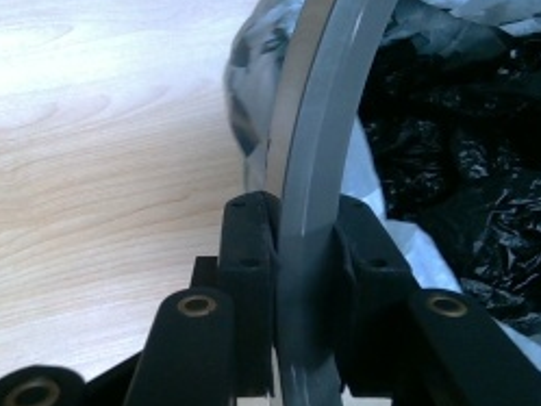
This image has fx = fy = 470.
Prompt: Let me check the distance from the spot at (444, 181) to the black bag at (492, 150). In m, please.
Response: roughly 0.027m

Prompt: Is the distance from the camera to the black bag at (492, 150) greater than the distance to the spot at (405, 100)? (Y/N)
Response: N

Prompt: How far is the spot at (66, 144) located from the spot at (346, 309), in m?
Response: They're about 0.358m apart.

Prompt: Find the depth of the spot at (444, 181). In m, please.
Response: Looks like 0.255m.

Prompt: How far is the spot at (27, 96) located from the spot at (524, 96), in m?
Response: approx 0.354m

